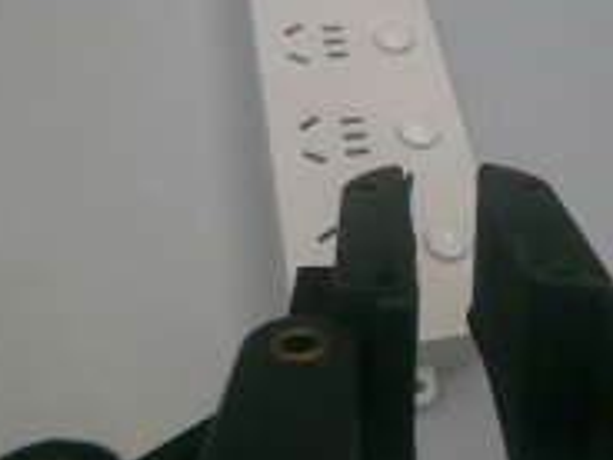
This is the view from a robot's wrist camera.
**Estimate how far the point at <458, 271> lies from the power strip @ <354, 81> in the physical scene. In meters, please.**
0.078m.

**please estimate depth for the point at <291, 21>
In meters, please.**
0.261m.

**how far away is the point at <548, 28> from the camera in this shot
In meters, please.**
0.312m.

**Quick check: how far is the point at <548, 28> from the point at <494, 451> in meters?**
0.187m.

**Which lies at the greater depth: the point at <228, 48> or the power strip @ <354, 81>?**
The point at <228, 48>.

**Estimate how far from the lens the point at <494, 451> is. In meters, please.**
0.228m.

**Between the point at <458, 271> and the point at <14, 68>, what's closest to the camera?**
The point at <458, 271>.

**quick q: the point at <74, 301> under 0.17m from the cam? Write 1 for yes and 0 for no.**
0

